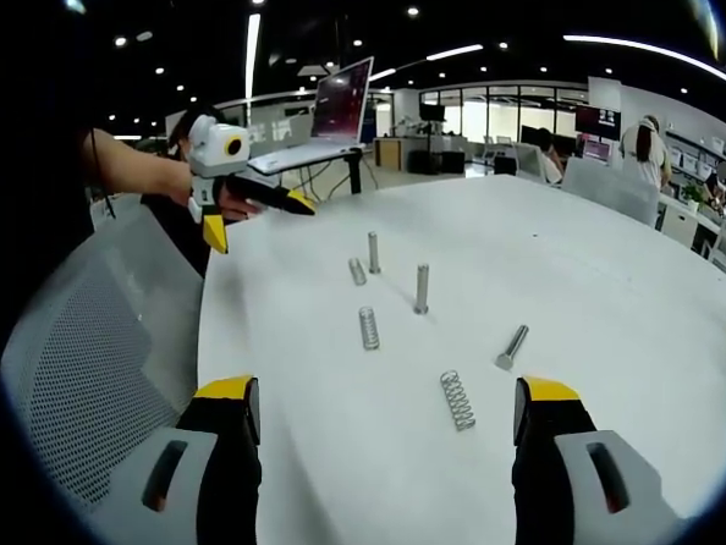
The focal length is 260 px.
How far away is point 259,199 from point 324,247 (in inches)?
6.08

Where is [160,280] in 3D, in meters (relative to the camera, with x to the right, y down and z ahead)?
(-0.284, 0.012, 0.282)

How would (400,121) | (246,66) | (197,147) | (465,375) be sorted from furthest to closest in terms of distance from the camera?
(400,121), (246,66), (197,147), (465,375)

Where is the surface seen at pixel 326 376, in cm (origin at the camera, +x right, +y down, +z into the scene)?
(-3.3, 9.2, 21.5)

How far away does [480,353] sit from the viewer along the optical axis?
21.9 centimetres

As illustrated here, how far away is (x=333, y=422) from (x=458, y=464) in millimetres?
99

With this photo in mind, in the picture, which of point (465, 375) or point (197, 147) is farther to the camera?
point (197, 147)

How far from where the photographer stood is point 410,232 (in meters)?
0.483

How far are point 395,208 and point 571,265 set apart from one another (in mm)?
427

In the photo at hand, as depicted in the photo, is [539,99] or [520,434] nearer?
[520,434]

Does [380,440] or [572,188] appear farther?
[572,188]

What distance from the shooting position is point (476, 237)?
0.448 metres

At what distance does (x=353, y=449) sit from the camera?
15.4cm

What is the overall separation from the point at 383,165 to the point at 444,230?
16.902 ft

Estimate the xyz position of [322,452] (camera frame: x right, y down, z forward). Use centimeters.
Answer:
(-3.1, 12.9, 15.2)

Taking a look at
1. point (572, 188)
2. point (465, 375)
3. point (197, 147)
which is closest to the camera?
point (465, 375)

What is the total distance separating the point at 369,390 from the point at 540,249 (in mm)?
394

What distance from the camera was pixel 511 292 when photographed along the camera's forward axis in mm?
294

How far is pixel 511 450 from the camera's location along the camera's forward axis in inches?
5.16

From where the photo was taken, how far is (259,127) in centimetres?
475.2

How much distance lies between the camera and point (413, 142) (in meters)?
4.675

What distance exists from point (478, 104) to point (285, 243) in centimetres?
641.8

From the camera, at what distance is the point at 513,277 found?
0.323m
